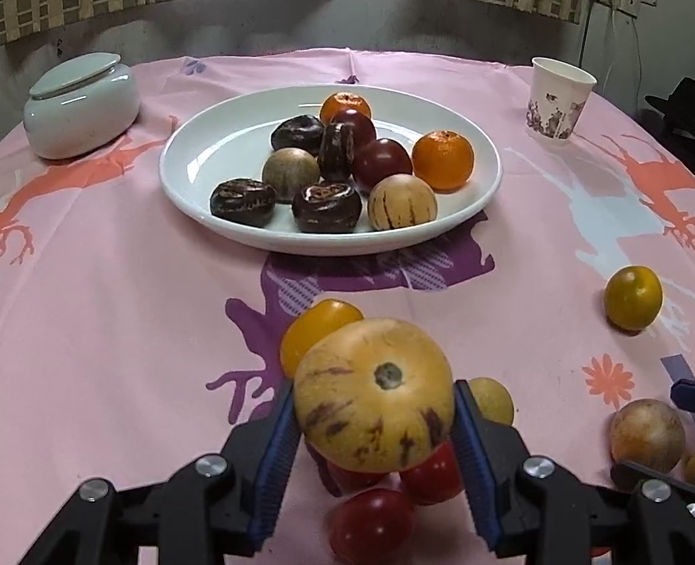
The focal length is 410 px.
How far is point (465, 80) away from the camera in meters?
0.48

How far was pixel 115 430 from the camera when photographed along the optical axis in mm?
157

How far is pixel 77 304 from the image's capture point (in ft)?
0.68

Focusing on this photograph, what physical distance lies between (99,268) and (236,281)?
9.7 cm

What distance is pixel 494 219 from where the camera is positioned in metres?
0.28

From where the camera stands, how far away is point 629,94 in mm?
1016

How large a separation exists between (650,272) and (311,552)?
0.771 ft

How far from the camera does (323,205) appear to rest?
0.767ft

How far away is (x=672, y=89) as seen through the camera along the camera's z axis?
3.227ft

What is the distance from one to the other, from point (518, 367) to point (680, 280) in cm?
18.0

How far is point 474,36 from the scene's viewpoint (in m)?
0.92

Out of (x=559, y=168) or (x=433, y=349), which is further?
(x=559, y=168)

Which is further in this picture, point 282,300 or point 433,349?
point 282,300

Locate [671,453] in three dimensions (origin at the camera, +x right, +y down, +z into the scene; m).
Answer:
(0.143, 0.077, 0.127)

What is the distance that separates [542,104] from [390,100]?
0.16m

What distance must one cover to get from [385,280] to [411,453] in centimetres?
14.2

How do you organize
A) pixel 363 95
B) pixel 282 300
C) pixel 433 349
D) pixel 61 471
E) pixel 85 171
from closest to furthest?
pixel 433 349 → pixel 61 471 → pixel 282 300 → pixel 85 171 → pixel 363 95

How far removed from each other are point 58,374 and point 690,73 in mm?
1763

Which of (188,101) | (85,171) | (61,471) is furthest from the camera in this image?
(188,101)

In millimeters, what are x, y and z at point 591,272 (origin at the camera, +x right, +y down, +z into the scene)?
(166, -7, 243)

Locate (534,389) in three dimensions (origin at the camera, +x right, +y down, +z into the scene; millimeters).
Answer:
(92, 53, 182)

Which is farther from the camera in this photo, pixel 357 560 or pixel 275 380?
pixel 275 380

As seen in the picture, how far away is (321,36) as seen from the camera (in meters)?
0.90
